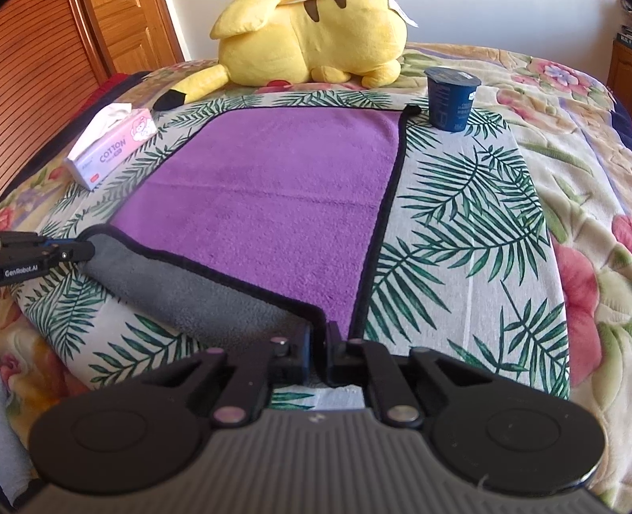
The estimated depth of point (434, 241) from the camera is 20.9 cm.
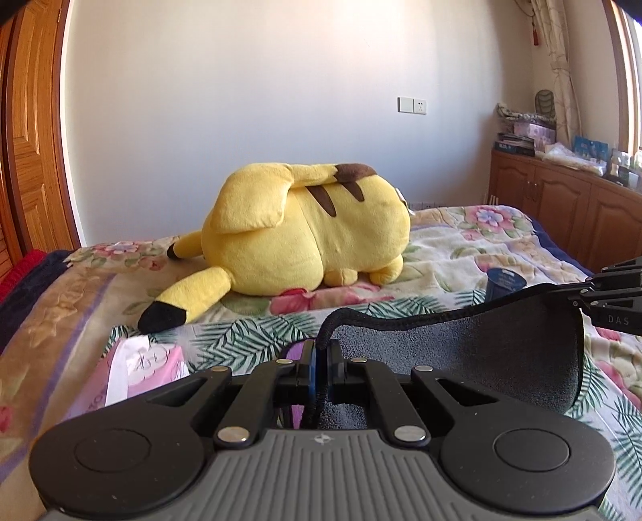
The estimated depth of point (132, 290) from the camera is 50.3 cm.
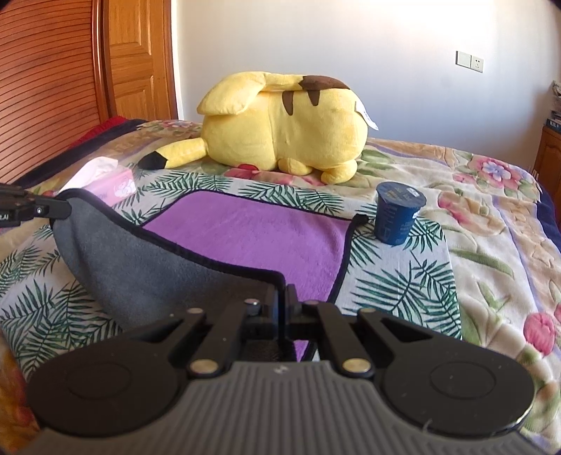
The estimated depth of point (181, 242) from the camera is 32.0 cm.
